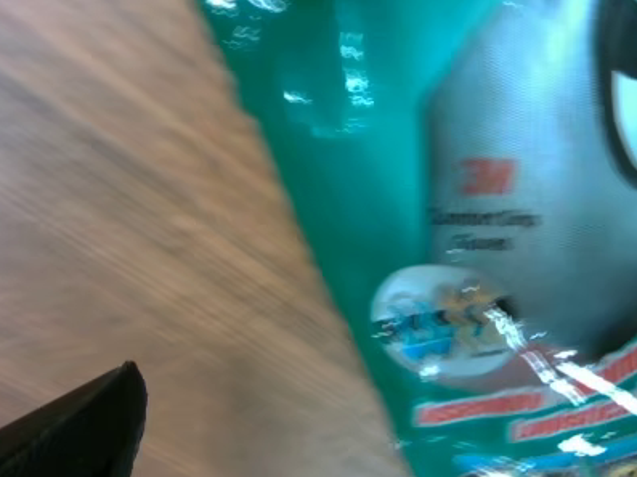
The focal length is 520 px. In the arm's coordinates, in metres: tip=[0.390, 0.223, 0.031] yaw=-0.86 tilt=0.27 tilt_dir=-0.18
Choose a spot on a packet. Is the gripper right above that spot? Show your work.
Packet: at (530, 82)
Where the gripper would land: (360, 297)
Gap right in the image: about 0.043 m
Gap up in the image: about 0.054 m
Image right, in the arm's axes = (cos(yaw), sin(yaw)) = (cos(-0.86), sin(-0.86)) = (0.652, -0.758)
Image up, in the arm's axes = (-sin(yaw), cos(yaw)) = (0.758, 0.652)
Move = gap right * image right + gap up * image up = 0.043 * (0.652, -0.758) + 0.054 * (0.758, 0.652) = (0.069, 0.003) m
Goal = tip + move = (0.390, 0.223) + (0.069, 0.003) = (0.459, 0.226) m
Length of the move = sqrt(0.069^2 + 0.003^2) = 0.069 m
Lined up (within 0.02 m)? 0.069 >= 0.02, so no
